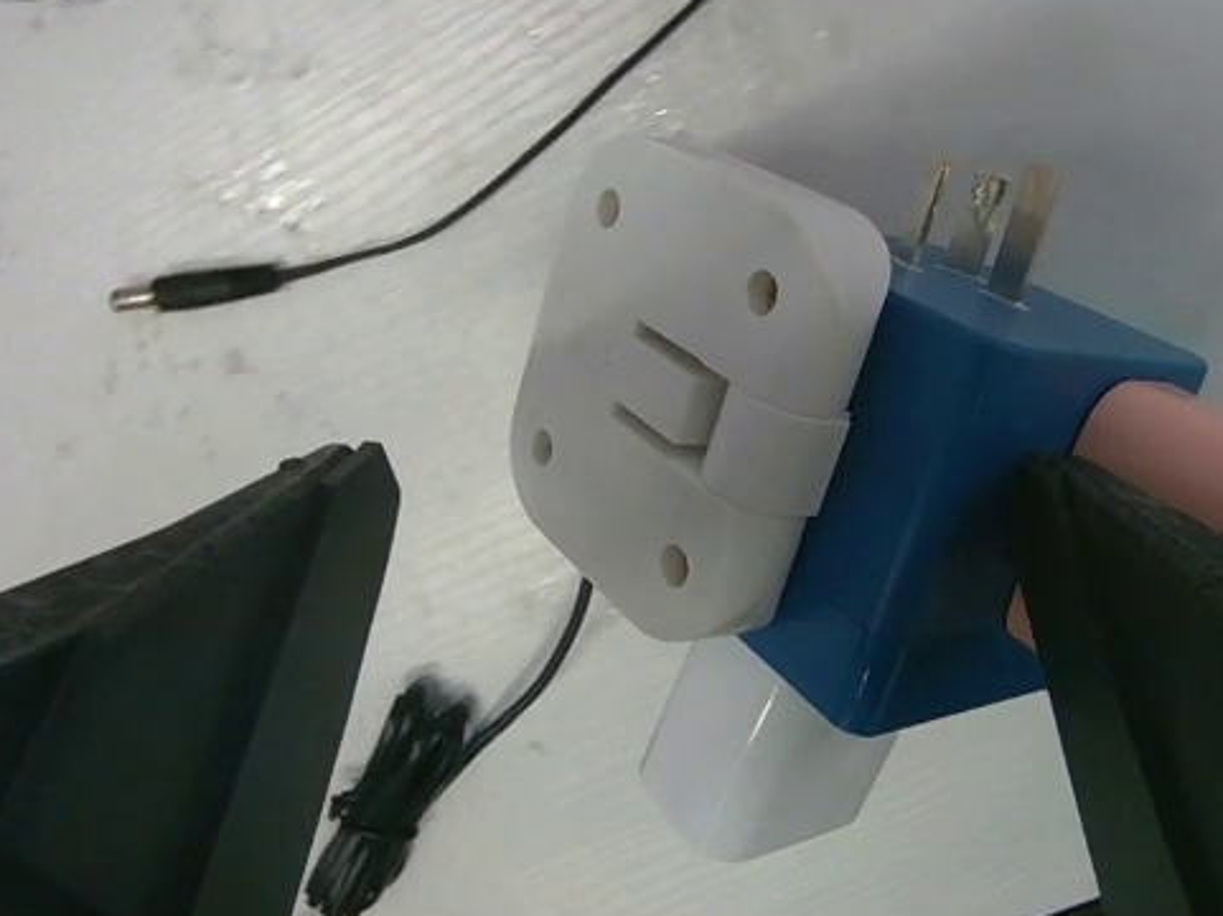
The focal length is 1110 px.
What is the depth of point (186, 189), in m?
0.238
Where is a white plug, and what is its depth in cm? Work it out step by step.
Position in the image: (723, 276)
Edges: (623, 611), (752, 166)
Apparent size = sqrt((752 - 623)^2 + (611 - 166)^2) = 463 px
Real size ≈ 6.8 cm
Distance = focal length * real size / apparent size = 1110 * 6.8 / 463 = 16.3 cm
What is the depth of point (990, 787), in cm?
26.4
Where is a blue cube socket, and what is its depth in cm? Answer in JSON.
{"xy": [992, 370], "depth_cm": 13.8}
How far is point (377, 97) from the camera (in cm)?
23.2
